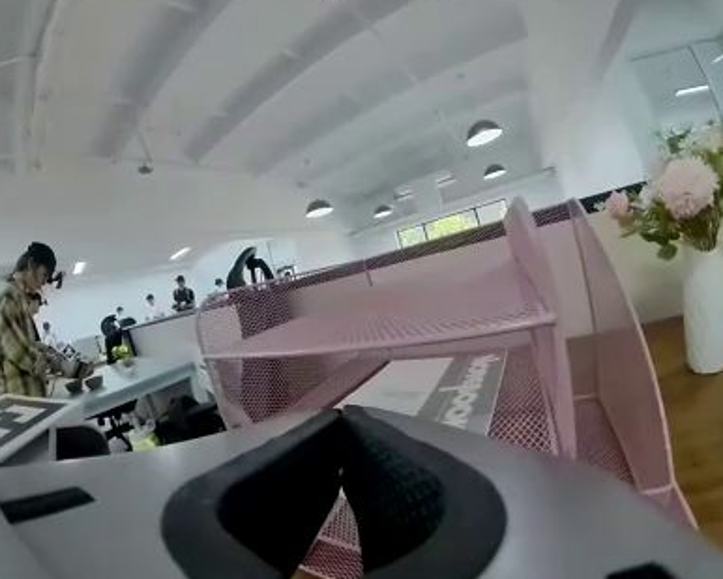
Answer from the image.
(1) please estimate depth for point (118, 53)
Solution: 64.7 inches
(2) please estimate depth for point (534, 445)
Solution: 5.1 inches
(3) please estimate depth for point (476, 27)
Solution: 96.9 inches
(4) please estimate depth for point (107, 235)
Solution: 133.6 inches
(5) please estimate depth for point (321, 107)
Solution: 142.5 inches
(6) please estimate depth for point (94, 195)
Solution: 121.2 inches
